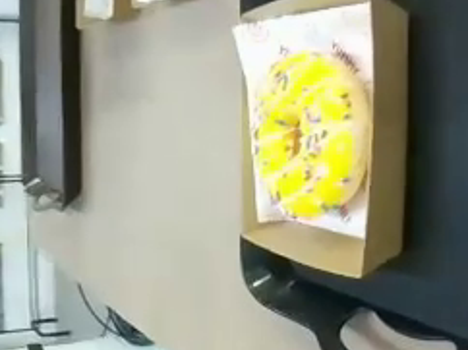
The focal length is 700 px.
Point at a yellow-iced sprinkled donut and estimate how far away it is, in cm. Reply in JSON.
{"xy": [312, 132], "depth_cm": 36.8}
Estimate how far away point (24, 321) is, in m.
4.444
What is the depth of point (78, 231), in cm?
94.8
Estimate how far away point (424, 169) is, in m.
0.336
